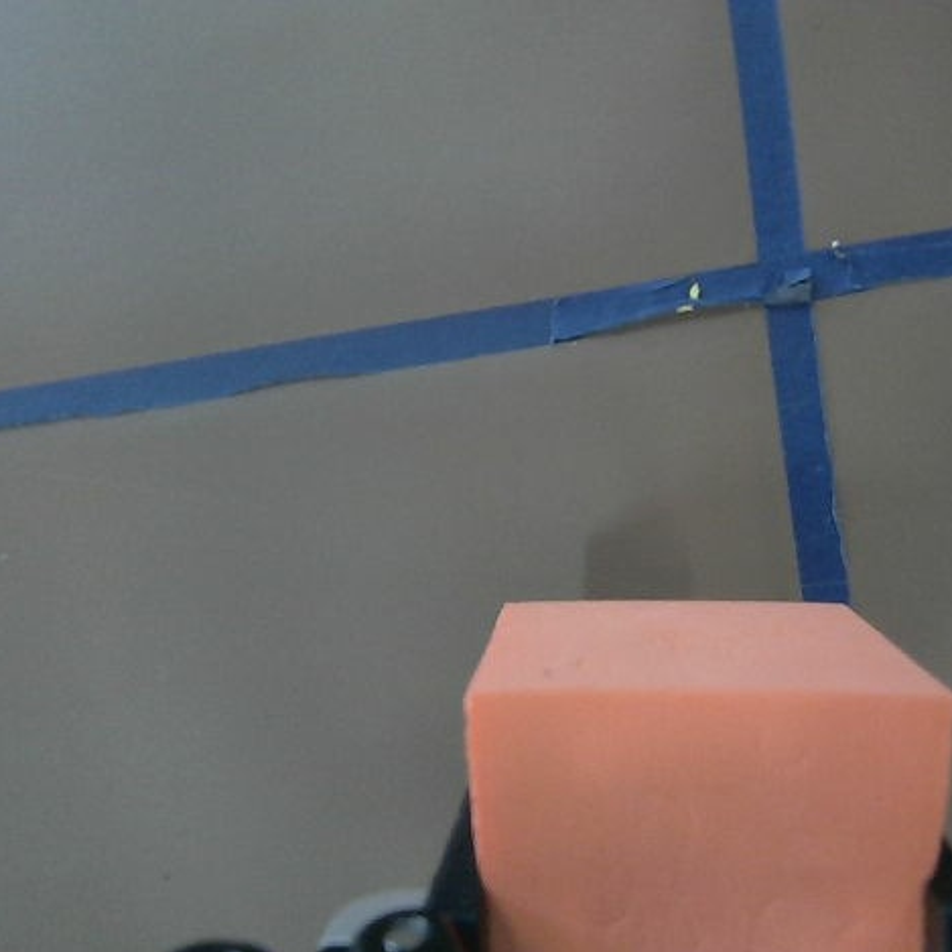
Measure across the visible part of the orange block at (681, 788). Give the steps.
Real span ≈ 6.0 cm
Edges: (471, 788), (948, 788)
Apparent span = 948 - 471 = 477 px
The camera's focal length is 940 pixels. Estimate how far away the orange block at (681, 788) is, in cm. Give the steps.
Depth = focal length * real span / apparent span = 940 * 6.0 / 477 = 11.8 cm
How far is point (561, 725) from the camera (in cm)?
11.6
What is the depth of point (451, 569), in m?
0.21
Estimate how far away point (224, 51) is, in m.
0.21
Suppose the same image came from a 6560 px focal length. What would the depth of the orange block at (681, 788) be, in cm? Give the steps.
Depth = focal length * real span / apparent span = 6560 * 6.0 / 477 = 82.5 cm
